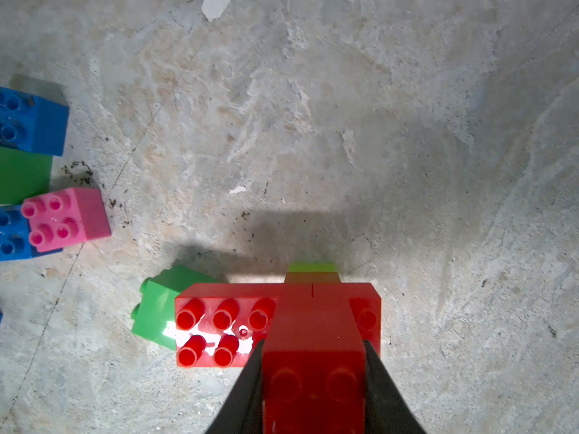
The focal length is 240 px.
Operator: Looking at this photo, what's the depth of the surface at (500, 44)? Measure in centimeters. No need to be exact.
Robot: The surface at (500, 44) sits about 15 cm away.
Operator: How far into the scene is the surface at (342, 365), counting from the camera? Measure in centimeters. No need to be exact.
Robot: The camera is 7 cm from the surface at (342, 365).
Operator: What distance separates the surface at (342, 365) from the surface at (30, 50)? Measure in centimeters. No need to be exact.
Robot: Roughly 25 cm.
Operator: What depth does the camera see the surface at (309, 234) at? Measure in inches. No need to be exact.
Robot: Around 7 in.
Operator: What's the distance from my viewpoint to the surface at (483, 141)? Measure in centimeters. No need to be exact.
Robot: It's roughly 15 cm from the lens.
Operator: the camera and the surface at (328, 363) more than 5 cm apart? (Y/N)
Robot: Y
